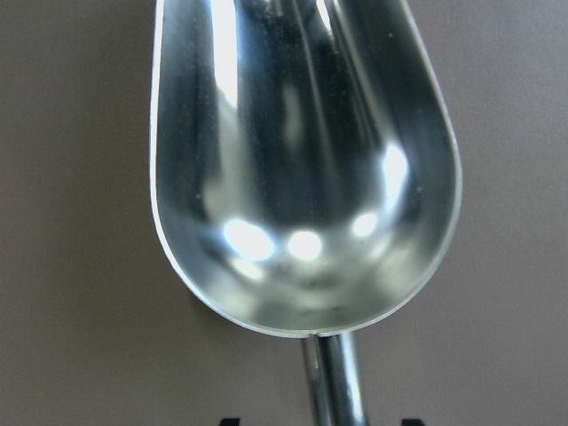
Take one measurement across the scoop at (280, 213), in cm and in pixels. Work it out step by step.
True size ≈ 11.1 cm
Edges: (153, 213), (457, 213)
Size in pixels = 457 - 153 = 304 px
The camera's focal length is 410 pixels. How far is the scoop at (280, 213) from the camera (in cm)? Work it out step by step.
Distance = focal length * true size / size in pixels = 410 * 11.1 / 304 = 15.0 cm
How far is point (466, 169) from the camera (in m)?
0.172
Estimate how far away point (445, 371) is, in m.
0.183
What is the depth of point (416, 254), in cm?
15.2
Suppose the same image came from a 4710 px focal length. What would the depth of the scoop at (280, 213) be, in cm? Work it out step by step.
Distance = focal length * true size / size in pixels = 4710 * 11.1 / 304 = 172.0 cm
